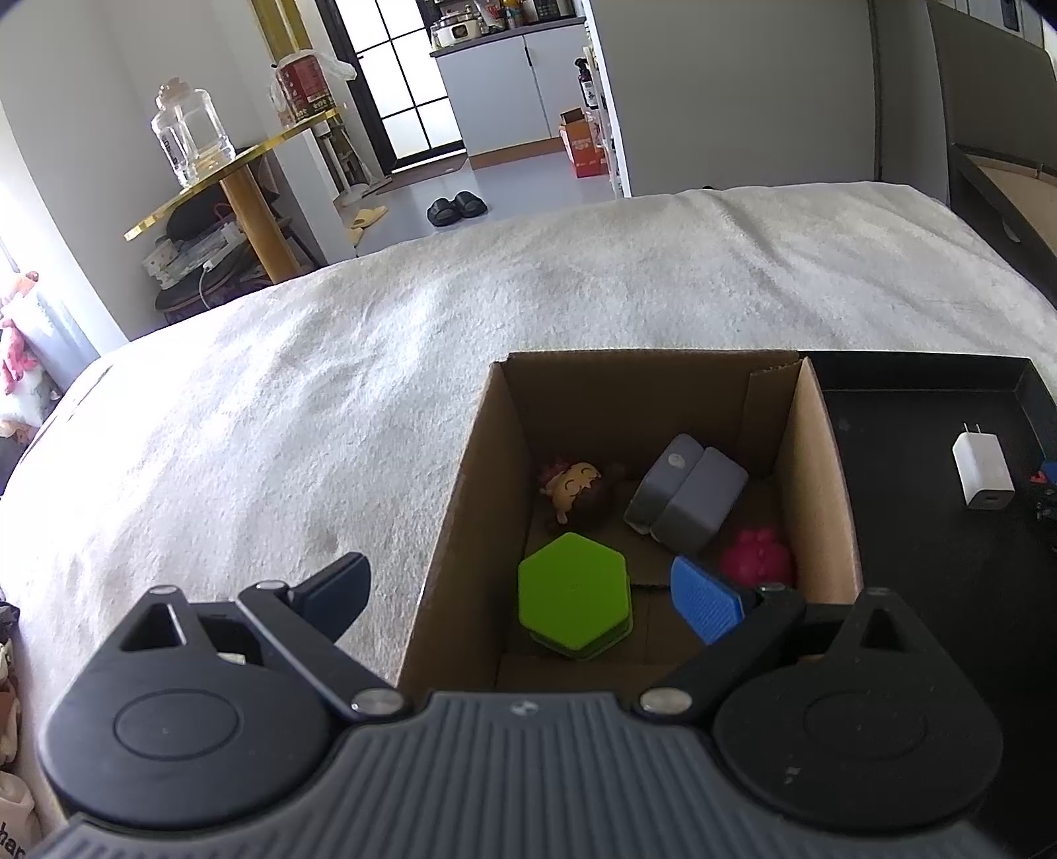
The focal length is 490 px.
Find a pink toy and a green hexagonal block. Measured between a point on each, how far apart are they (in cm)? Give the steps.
Pink toy: at (758, 559), depth: about 18.8 cm
Green hexagonal block: at (574, 589), depth: about 19.0 cm
Difference in the image plane: about 8.1 cm
Depth difference = 19.0 - 18.8 = 0.2 cm
Distance = sqrt(difference in the image plane^2 + depth difference^2) = sqrt(8.1^2 + 0.2^2) = 8.1 cm
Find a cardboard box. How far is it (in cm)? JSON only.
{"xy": [588, 159], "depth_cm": 183.1}
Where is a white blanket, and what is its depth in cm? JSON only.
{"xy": [291, 427], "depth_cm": 42.0}
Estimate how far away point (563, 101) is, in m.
2.09
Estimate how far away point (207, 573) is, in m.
0.32
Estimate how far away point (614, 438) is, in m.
0.25
